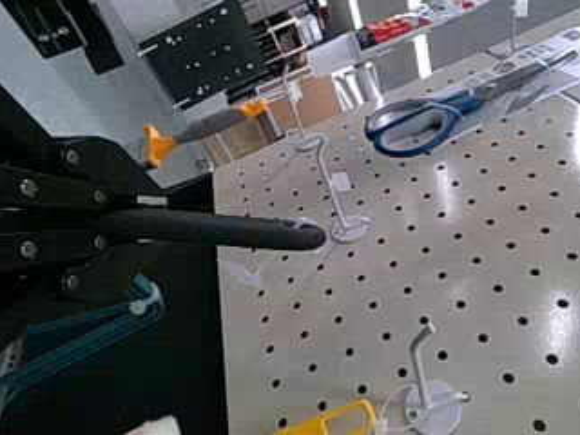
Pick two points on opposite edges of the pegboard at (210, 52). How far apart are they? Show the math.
Physical size: about 116.7 cm
Edge pixels: (159, 78), (252, 32)
Apparent size = sqrt((252 - 159)^2 + (78 - 32)^2) = 104 px
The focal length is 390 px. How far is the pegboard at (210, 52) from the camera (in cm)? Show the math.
Distance = focal length * physical size / apparent size = 390 * 116.7 / 104 = 437.6 cm
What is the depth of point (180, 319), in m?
0.378
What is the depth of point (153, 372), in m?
0.342
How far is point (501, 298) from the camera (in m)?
0.274
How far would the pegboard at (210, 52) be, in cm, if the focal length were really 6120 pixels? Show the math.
Distance = focal length * physical size / apparent size = 6120 * 116.7 / 104 = 6867.3 cm
